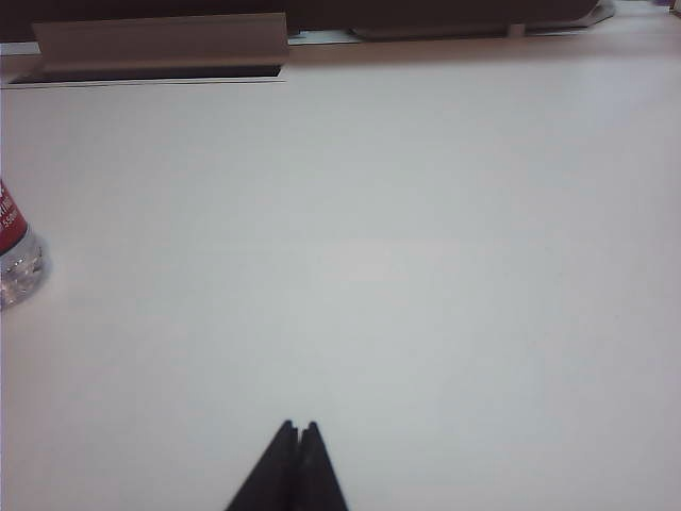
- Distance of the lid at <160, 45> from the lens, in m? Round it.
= 0.68
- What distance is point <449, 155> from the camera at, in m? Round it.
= 0.42
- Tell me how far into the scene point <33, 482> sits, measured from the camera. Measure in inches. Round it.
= 8
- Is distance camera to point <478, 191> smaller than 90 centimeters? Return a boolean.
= true
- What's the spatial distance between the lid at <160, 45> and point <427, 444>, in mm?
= 671
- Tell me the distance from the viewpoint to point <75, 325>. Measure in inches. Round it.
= 11
